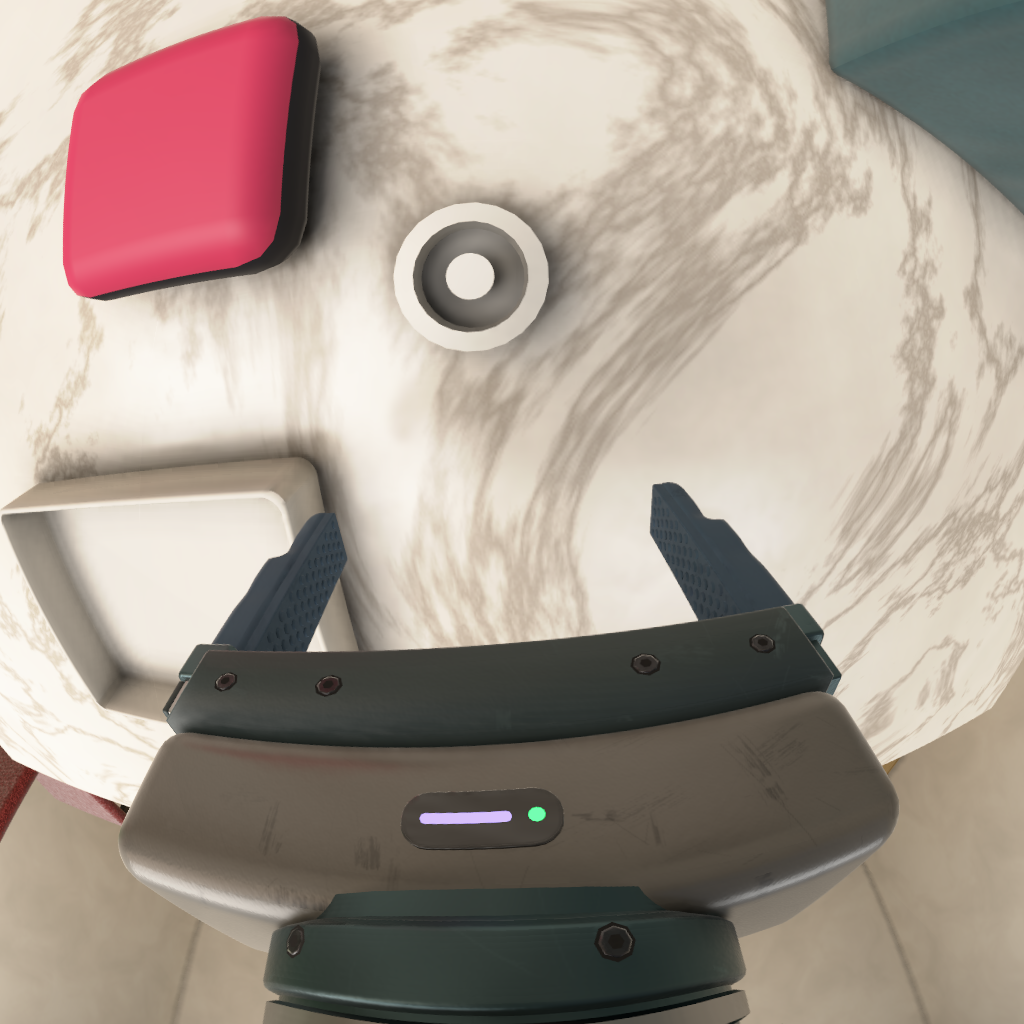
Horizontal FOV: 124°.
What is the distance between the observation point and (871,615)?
0.961 feet

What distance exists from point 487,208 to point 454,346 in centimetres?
5.6

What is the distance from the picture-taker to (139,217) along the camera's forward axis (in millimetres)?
119

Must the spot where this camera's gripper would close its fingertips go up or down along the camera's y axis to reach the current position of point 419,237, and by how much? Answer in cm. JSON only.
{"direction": "up", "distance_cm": 10.7}

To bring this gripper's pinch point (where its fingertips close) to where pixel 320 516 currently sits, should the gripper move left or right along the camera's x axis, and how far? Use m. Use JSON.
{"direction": "left", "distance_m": 0.060}

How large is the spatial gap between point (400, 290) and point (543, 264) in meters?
0.06

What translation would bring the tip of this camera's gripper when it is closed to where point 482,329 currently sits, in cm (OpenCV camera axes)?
(-0.6, -7.7, 1.6)

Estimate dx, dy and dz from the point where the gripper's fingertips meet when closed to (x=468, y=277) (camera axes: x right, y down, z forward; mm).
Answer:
(-10, -91, -2)

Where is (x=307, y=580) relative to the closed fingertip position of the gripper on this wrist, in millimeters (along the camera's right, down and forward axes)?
(-54, 16, -34)

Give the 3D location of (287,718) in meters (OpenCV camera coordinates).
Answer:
(-0.034, 0.032, 0.063)

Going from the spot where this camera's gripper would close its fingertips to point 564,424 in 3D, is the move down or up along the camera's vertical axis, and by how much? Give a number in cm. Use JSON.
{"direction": "up", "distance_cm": 4.5}

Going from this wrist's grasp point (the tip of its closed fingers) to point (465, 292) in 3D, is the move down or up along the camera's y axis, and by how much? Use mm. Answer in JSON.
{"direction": "up", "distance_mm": 86}

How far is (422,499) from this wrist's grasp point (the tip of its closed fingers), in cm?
8.1

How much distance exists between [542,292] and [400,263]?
56 mm

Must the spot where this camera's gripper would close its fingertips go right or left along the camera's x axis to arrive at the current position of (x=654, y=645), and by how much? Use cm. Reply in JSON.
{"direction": "right", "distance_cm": 2.9}

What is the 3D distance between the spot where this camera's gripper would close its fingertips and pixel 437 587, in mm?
109

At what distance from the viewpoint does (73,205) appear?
10.9cm

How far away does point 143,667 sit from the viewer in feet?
0.94

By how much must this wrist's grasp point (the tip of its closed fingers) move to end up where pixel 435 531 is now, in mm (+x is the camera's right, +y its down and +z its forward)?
(-33, 6, 79)

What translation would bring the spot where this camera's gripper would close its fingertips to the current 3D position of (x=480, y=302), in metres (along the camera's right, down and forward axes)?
(-0.007, -0.093, 0.025)
